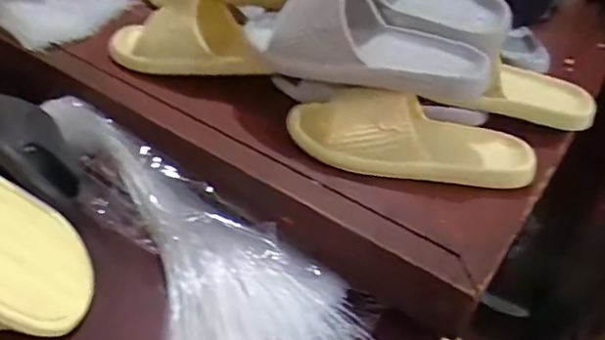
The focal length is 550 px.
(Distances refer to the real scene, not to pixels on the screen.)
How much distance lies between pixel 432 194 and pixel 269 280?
0.602 feet

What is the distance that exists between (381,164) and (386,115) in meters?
0.065

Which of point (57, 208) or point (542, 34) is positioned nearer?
point (57, 208)

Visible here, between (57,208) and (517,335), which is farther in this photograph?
(517,335)

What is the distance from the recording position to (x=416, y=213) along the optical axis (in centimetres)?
51.6

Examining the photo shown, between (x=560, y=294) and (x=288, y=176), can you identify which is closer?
(x=288, y=176)

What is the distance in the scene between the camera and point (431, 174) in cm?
54.3

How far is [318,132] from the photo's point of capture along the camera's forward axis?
0.573 metres

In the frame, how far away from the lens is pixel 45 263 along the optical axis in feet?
1.506

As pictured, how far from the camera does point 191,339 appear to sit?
1.492 feet

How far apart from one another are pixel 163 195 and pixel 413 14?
329 millimetres

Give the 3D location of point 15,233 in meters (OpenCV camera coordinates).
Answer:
(-0.235, 0.052, 0.450)

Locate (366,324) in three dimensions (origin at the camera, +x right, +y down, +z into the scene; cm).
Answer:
(5.7, 13.7, 48.5)

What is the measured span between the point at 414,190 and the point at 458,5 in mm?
224

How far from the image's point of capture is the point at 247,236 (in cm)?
50.7

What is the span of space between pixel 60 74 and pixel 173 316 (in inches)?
13.15

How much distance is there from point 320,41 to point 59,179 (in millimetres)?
275

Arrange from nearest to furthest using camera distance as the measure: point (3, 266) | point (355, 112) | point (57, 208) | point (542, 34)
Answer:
1. point (3, 266)
2. point (57, 208)
3. point (355, 112)
4. point (542, 34)

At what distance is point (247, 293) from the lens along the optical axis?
477 millimetres

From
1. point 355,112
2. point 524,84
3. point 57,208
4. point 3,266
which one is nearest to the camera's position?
point 3,266

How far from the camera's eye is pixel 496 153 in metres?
0.564

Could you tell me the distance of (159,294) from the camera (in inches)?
19.65

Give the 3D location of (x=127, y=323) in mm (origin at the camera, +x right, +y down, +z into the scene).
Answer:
(-153, 135, 480)
